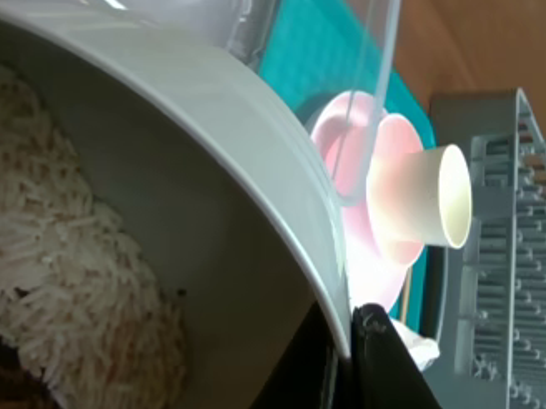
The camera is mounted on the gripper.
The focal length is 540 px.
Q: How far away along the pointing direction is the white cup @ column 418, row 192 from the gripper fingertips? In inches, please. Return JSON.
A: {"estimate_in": 10.1}
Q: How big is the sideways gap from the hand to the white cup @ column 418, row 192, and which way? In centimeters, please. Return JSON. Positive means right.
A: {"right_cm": 5.0}
